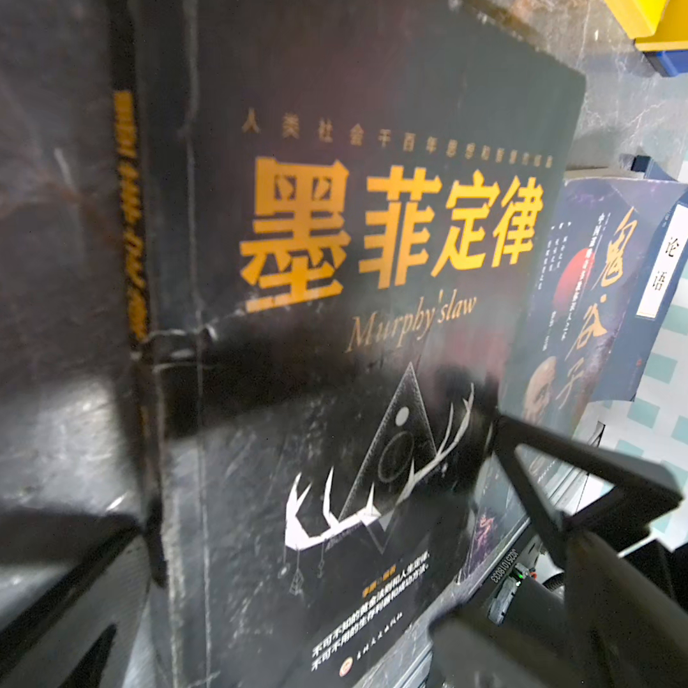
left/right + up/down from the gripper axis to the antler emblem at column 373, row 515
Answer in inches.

right: 0.3 inches and down: 1.4 inches

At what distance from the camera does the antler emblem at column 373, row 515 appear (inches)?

5.7 inches

